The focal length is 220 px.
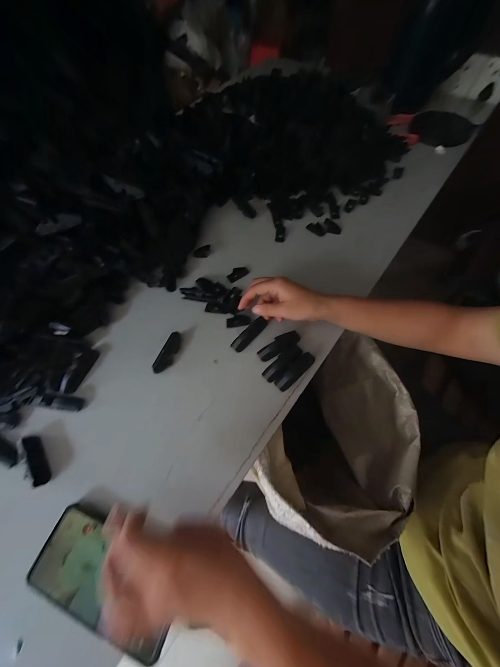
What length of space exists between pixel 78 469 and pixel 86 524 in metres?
0.070

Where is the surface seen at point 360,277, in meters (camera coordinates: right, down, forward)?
(0.233, -0.117, 0.471)

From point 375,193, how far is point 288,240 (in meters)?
0.243

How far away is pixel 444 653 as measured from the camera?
289mm

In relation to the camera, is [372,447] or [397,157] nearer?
[372,447]

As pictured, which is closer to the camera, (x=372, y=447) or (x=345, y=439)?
(x=372, y=447)

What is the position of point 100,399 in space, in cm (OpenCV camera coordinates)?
(-23.3, 10.3, 34.8)

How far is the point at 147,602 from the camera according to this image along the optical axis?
180mm

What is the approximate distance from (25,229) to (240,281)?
34.2cm

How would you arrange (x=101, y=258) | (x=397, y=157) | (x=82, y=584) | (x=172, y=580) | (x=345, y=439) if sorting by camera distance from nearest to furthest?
(x=172, y=580)
(x=82, y=584)
(x=101, y=258)
(x=345, y=439)
(x=397, y=157)

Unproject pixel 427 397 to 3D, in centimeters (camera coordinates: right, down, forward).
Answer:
(41.4, 15.0, 52.1)

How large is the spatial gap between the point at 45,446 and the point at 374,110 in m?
1.029

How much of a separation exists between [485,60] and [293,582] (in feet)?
4.337

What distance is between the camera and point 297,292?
0.322 metres

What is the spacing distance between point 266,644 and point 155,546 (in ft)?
0.390

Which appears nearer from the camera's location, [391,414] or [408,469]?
[408,469]

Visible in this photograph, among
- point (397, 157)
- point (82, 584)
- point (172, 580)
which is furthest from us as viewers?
point (397, 157)

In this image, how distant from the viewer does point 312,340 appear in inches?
14.40

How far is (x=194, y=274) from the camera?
44.0cm

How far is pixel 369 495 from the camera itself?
1.216 ft

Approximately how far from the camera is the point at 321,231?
0.466m

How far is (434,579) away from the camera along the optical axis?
29.2cm

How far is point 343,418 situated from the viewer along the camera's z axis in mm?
481
